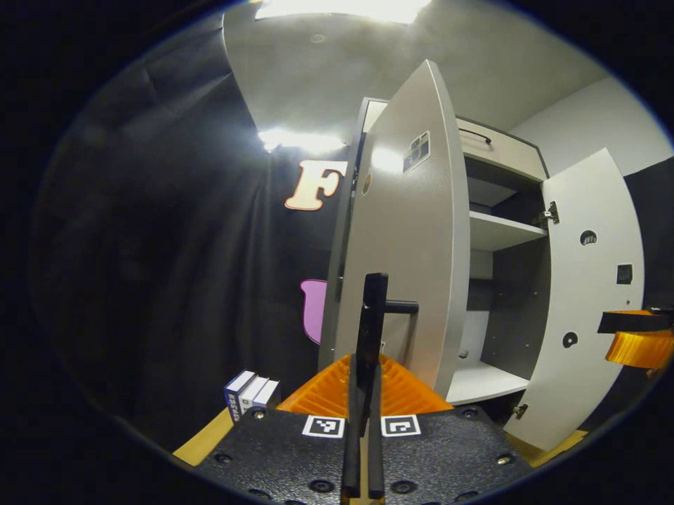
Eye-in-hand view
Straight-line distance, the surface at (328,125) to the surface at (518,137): 134.5 centimeters.
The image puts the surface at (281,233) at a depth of 89.8 centimeters.
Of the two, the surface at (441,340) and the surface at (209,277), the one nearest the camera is the surface at (441,340).
